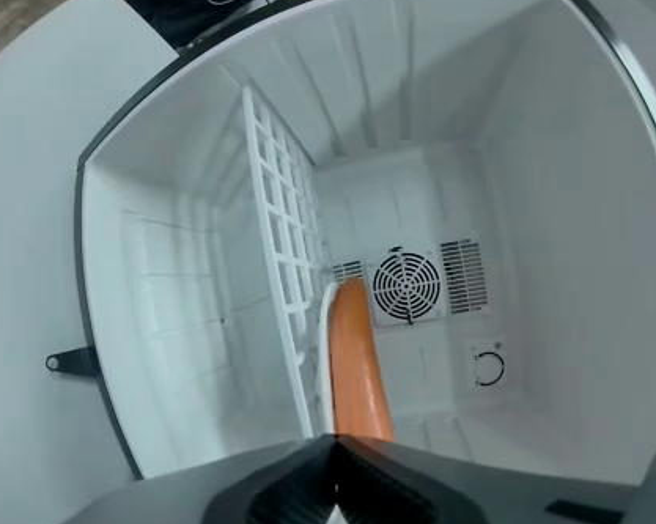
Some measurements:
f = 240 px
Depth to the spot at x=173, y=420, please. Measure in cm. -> 18.5cm.
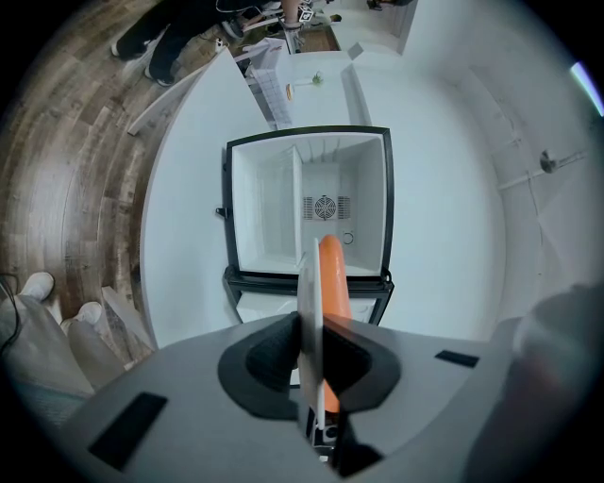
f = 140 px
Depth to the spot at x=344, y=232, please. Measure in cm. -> 56.1cm.
